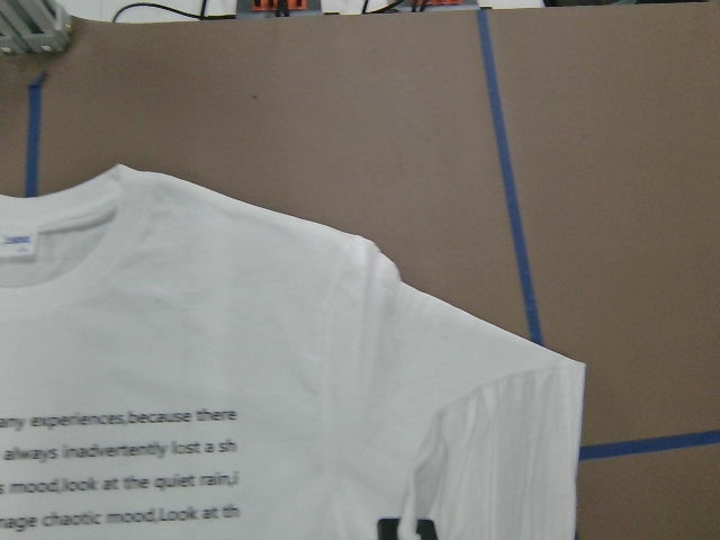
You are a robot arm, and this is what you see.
How far back from the lens is the point at (x=254, y=326)? In cm, please. Just the number.
=> 41.0
Need depth of the point at (x=660, y=187) from the camera. In cm, please. Just the number.
=> 45.9
I want to know how far the point at (x=237, y=524) is from the point at (x=660, y=187). In cm, please. Just the number.
=> 44.4
